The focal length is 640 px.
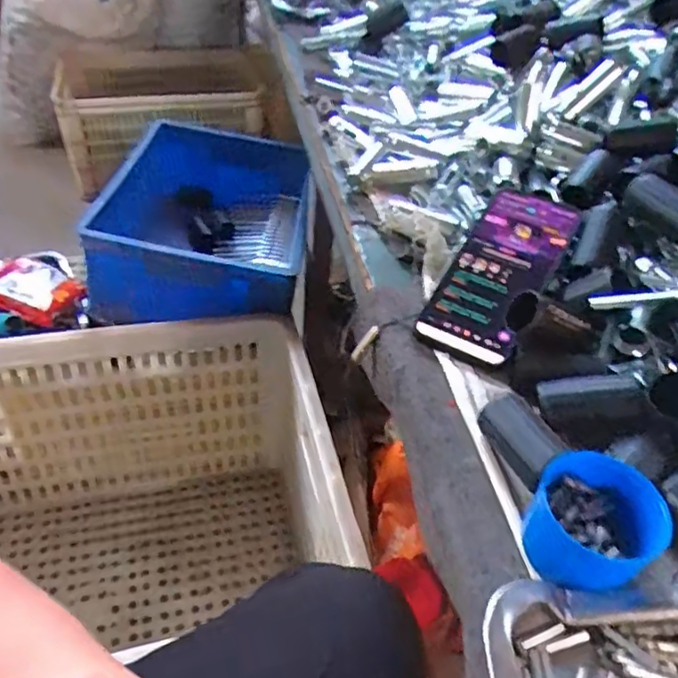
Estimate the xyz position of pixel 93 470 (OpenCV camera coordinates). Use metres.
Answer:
(-0.403, 0.216, 1.051)

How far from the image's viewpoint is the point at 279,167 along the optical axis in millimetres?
1110

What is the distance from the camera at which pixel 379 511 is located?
829 mm

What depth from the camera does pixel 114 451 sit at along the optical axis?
102.4 centimetres

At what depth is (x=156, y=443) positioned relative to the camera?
3.405 feet

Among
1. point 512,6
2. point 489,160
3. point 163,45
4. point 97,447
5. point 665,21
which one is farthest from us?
point 163,45

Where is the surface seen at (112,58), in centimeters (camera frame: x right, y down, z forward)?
(-62.2, -77.1, 175.6)

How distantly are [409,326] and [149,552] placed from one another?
2.343 ft

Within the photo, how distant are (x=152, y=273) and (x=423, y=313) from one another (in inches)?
21.06

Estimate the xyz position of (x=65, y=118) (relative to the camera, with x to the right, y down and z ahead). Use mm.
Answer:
(-741, -596, 1732)

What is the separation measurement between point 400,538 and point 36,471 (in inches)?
23.15

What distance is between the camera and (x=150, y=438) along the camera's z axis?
1.026m

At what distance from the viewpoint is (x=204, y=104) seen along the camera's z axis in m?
1.669

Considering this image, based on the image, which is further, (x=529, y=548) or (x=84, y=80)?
(x=84, y=80)

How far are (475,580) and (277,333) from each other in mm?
616

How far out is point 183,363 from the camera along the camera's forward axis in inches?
36.72

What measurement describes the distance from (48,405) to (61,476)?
0.163 m

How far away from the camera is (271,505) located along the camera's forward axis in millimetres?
1088

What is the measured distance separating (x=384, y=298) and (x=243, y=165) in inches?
25.40

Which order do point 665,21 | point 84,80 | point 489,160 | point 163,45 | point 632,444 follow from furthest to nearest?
point 84,80
point 163,45
point 665,21
point 489,160
point 632,444

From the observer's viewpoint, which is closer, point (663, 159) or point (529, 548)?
point (529, 548)

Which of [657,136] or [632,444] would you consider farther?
[657,136]

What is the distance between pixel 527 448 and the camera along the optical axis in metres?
0.398
